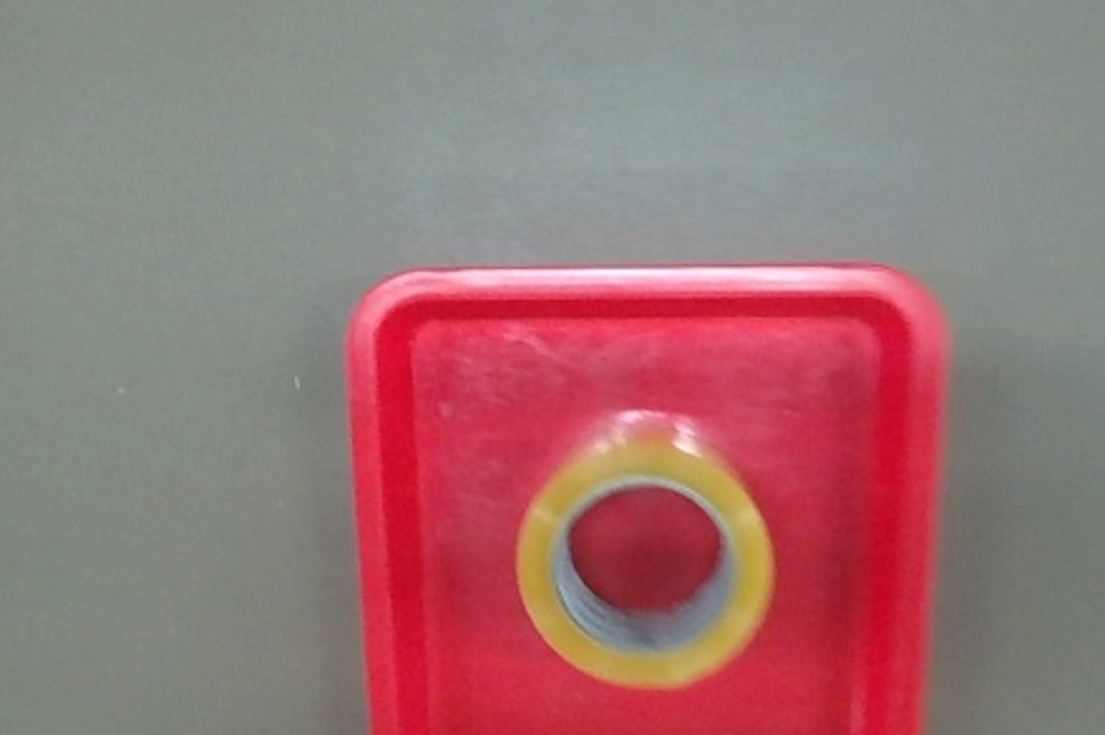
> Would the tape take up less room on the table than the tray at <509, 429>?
yes
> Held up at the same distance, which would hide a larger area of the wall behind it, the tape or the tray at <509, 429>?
the tray
